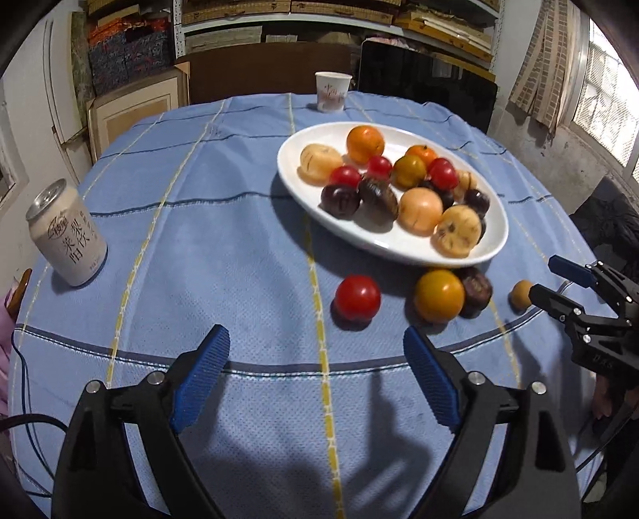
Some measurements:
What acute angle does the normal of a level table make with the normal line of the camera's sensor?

39 degrees.

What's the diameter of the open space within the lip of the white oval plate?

22.8 cm.

